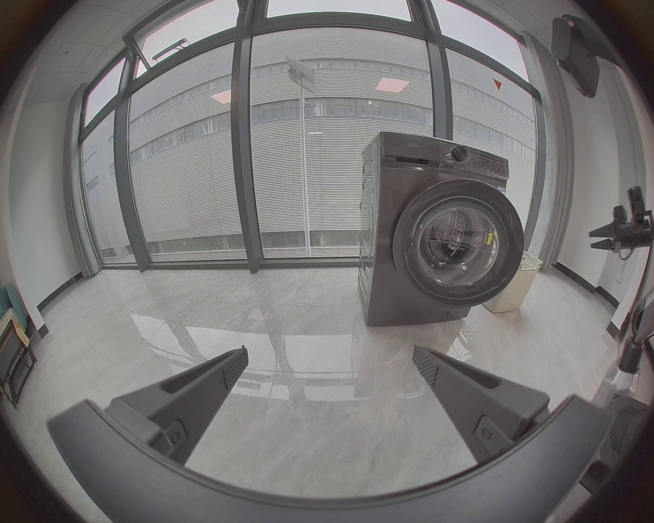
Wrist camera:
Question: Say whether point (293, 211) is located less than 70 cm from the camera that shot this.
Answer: no

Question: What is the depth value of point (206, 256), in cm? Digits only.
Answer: 148.1

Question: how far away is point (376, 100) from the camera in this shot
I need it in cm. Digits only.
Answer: 95.8

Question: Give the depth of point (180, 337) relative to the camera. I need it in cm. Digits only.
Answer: 71.5

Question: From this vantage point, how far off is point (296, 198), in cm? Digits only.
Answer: 128.0

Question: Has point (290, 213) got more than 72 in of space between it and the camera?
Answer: no

